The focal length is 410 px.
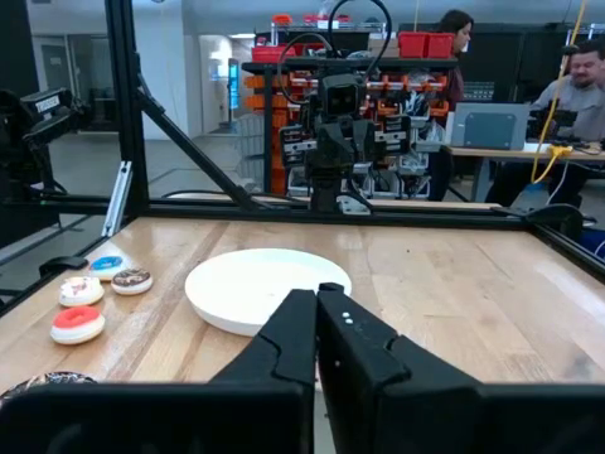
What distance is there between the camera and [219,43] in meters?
4.301

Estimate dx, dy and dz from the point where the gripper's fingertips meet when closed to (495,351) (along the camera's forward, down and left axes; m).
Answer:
(0.296, 0.102, -0.184)

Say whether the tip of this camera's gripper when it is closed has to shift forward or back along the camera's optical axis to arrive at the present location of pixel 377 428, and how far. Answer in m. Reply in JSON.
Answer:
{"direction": "back", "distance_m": 0.049}

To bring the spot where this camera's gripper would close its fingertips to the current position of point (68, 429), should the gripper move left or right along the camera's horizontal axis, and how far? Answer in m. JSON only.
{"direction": "left", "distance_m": 0.023}

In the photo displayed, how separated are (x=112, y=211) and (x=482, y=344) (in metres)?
0.586

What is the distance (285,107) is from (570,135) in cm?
163.6

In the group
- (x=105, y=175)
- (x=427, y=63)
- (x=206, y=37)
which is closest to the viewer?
(x=427, y=63)

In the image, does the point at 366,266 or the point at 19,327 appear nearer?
the point at 19,327

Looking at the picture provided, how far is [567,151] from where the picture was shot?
6.926 ft

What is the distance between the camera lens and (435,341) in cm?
41.8

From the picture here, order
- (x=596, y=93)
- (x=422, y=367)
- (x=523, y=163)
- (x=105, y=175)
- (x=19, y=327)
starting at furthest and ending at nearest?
(x=105, y=175), (x=523, y=163), (x=596, y=93), (x=19, y=327), (x=422, y=367)

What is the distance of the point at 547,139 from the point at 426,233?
205.7 cm

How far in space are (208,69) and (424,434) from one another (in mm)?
4763

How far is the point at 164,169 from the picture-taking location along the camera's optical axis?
3.455m

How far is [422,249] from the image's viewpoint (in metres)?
0.647

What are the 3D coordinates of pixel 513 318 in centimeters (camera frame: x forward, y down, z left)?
(46.6, 10.2, -23.3)

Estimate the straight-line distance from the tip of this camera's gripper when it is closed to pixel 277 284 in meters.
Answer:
0.406

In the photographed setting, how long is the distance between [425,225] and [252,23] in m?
4.141

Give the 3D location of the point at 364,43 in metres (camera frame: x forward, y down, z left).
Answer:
(2.327, -1.037, -0.347)

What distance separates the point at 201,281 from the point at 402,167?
1859 mm

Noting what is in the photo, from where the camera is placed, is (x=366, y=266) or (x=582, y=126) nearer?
(x=366, y=266)

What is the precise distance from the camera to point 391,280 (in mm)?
543

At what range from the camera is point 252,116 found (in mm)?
2535

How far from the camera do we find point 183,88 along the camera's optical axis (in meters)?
4.360

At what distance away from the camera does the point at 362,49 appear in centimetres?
228.1

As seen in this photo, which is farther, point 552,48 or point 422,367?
point 552,48

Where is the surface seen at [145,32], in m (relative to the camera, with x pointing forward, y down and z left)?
(4.224, -2.082, 1.682)
